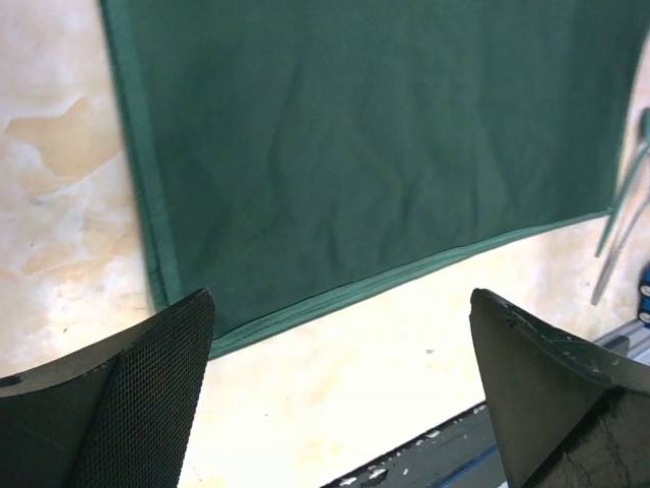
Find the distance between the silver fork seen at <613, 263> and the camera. 51.9 cm
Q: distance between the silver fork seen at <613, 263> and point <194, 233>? 51.5 cm
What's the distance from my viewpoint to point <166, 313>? 12.0 cm
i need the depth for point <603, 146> 43.4 cm
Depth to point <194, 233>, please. 21.9 cm
